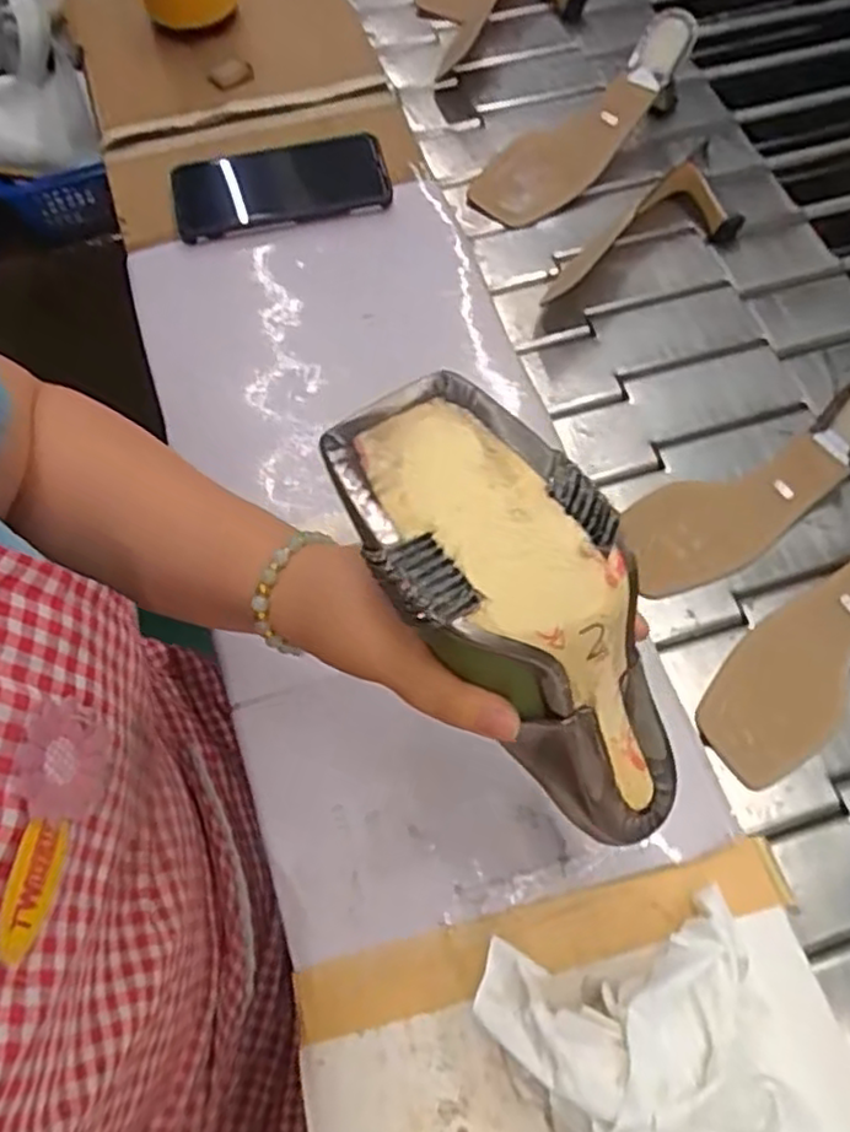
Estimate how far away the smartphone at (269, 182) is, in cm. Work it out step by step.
Edge pixels: (173, 207), (387, 168)
Real span across the line of sight ≈ 16.9 cm
Apparent span = √((387 − 173)² + (207 − 168)²) = 218 px
Focal length ≈ 810 px
Depth = focal length × real span / apparent span = 810 × 16.9 / 218 = 62.8 cm
